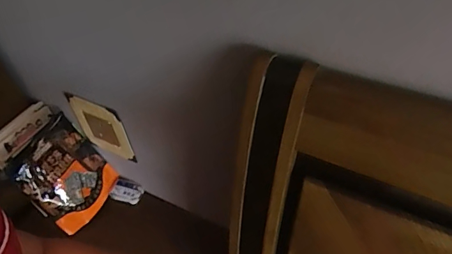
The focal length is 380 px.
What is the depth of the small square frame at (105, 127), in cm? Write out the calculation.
Endpoints: (63, 92), (137, 162)
Real span ≈ 25.8 cm
Span in pixels = √((137 - 63)² + (162 - 92)²) = 102 px
Depth = focal length × real span / span in pixels = 380 × 25.8 / 102 = 96.1 cm
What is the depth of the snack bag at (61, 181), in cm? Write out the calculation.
Endpoints: (30, 141), (99, 210)
Real span ≈ 26.1 cm
Span in pixels = √((99 - 30)² + (210 - 141)²) = 98 px
Depth = focal length × real span / span in pixels = 380 × 26.1 / 98 = 101.2 cm
